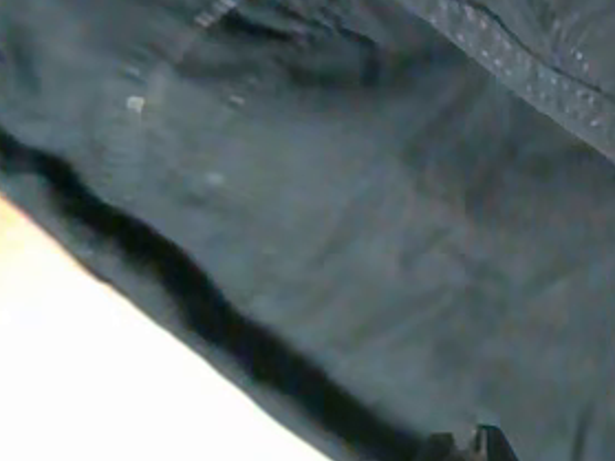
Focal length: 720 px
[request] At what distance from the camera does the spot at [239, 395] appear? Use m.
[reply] 0.242
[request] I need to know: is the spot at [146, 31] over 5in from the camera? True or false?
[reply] True
